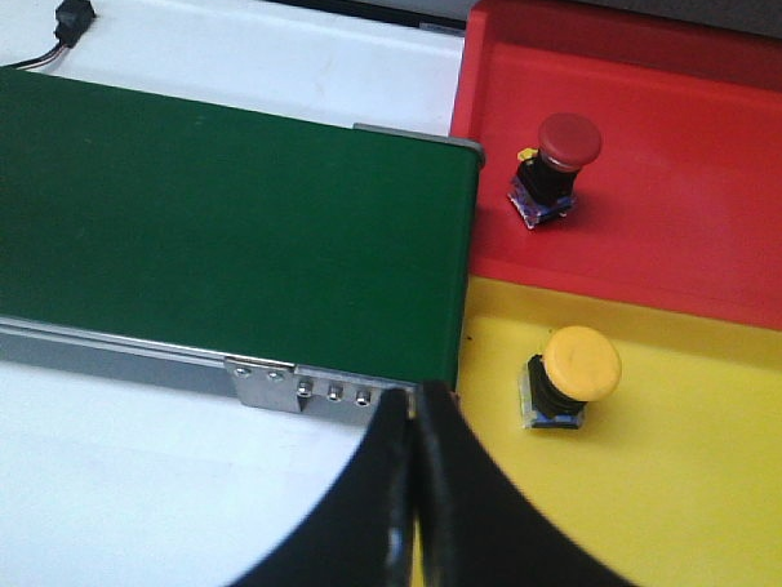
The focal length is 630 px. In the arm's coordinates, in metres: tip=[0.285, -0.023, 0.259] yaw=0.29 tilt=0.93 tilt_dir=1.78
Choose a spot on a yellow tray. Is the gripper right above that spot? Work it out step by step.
Yellow tray: pixel (723, 484)
Going straight down, the gripper lands: below the image
Gap right in the image ~ 0.193 m
Gap up in the image ~ 0.051 m
Image right, in the arm's axes = (cos(yaw), sin(yaw)) = (cos(0.29), sin(0.29)) = (0.958, 0.286)
Image up, in the arm's axes = (-sin(yaw), cos(yaw)) = (-0.286, 0.958)
Move = gap right * image right + gap up * image up = 0.193 * (0.958, 0.286) + 0.051 * (-0.286, 0.958) = (0.170, 0.104) m
Goal = tip + move = (0.285, -0.023) + (0.170, 0.104) = (0.455, 0.081) m
Distance to move = sqrt(0.170**2 + 0.104**2) = 0.199 m
Lined up (within 0.02 m)? 0.199 >= 0.02, so no
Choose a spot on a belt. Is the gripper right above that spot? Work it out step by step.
Belt: pixel (234, 213)
Going straight down, the gripper lands: below the image
Gap right in the image ~ -0.082 m
Gap up in the image ~ 0.170 m
Image right, in the arm's axes = (cos(yaw), sin(yaw)) = (cos(0.29), sin(0.29)) = (0.958, 0.286)
Image up, in the arm's axes = (-sin(yaw), cos(yaw)) = (-0.286, 0.958)
Move = gap right * image right + gap up * image up = -0.082 * (0.958, 0.286) + 0.170 * (-0.286, 0.958) = (-0.127, 0.139) m
Goal = tip + move = (0.285, -0.023) + (-0.127, 0.139) = (0.158, 0.116) m
Distance to move = sqrt((-0.127)**2 + 0.139**2) = 0.188 m
Lined up (within 0.02 m)? 0.188 >= 0.02, so no
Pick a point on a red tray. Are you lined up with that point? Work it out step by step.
Red tray: pixel (723, 213)
Going straight down, the gripper lands: below the image
Gap right in the image ~ 0.240 m
Gap up in the image ~ 0.234 m
Image right, in the arm's axes = (cos(yaw), sin(yaw)) = (cos(0.29), sin(0.29)) = (0.958, 0.286)
Image up, in the arm's axes = (-sin(yaw), cos(yaw)) = (-0.286, 0.958)
Move = gap right * image right + gap up * image up = 0.240 * (0.958, 0.286) + 0.234 * (-0.286, 0.958) = (0.163, 0.293) m
Goal = tip + move = (0.285, -0.023) + (0.163, 0.293) = (0.448, 0.270) m
Distance to move = sqrt(0.163**2 + 0.293**2) = 0.335 m
Lined up (within 0.02 m)? 0.335 >= 0.02, so no
